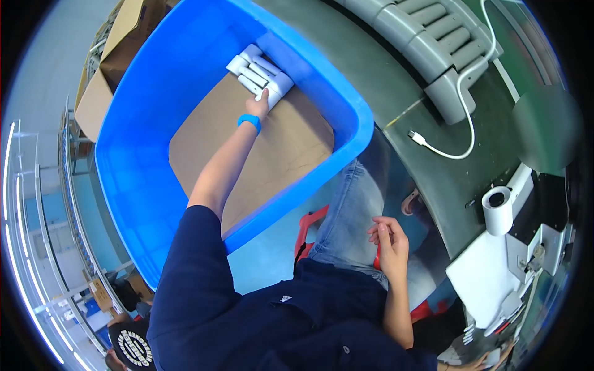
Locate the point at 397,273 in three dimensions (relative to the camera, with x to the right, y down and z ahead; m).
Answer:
(0.182, 0.155, 0.259)

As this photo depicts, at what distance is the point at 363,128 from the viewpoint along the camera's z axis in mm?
182

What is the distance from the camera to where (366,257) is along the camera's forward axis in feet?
1.369

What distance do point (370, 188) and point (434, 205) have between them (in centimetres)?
22.1

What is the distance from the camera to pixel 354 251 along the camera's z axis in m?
0.419

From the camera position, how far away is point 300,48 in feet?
0.602

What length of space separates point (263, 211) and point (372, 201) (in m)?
0.299

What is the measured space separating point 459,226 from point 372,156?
271 mm

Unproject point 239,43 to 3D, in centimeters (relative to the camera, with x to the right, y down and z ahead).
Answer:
(-15.3, -41.5, 45.0)

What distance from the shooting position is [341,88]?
0.590ft

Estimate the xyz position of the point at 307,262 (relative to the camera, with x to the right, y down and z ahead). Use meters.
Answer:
(0.045, 0.209, 0.459)

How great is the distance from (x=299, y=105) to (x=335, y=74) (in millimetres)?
344

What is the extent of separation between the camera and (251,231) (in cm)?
23.6

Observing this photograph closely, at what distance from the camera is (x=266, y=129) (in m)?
0.536

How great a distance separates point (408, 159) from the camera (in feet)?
0.699

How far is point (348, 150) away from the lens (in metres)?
0.191
